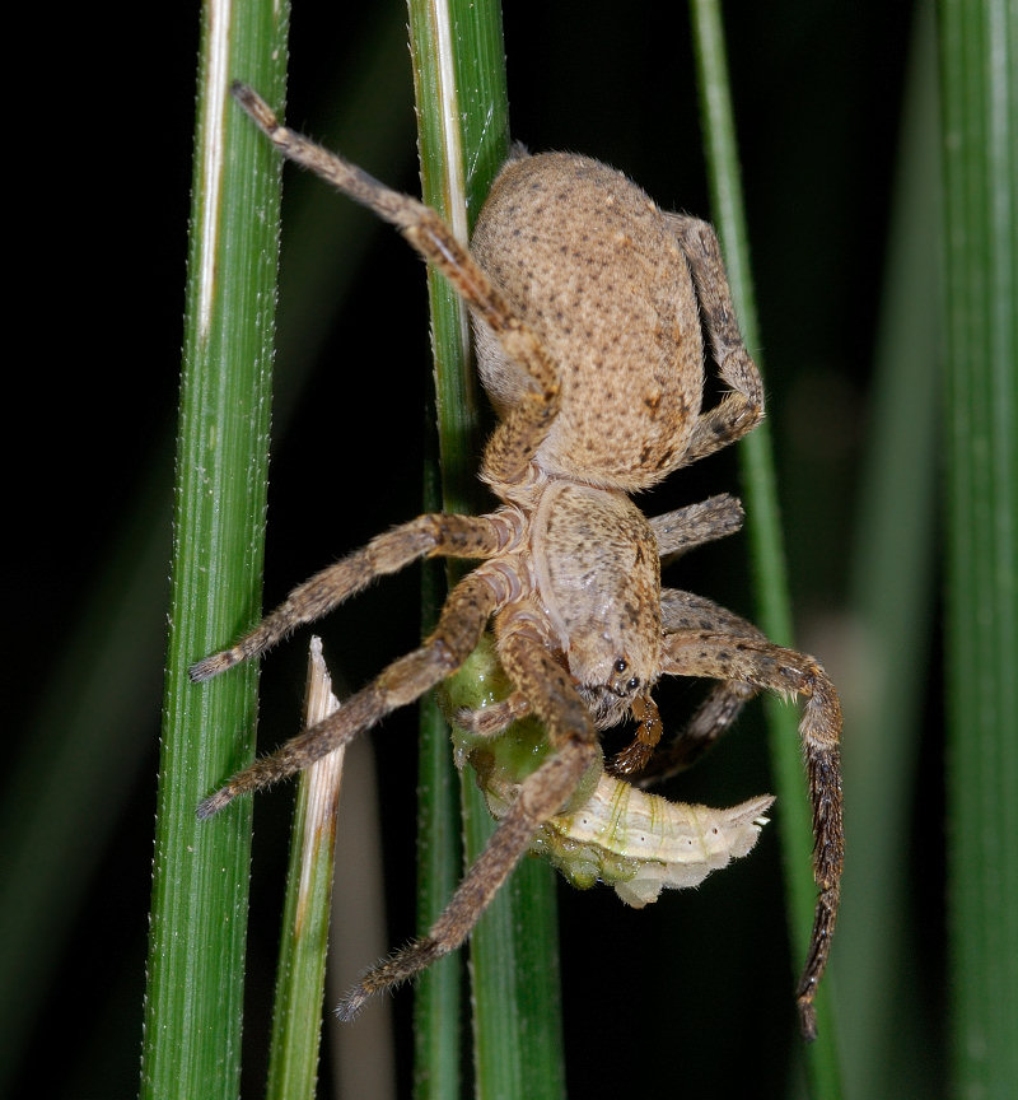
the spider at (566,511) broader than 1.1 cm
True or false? True.
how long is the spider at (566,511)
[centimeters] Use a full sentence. Taking its longest dimension, the spider at (566,511) measures about 3.6 cm.
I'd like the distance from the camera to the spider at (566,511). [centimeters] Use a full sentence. Relative to the camera, the spider at (566,511) sits at a depth of 7.0 cm.
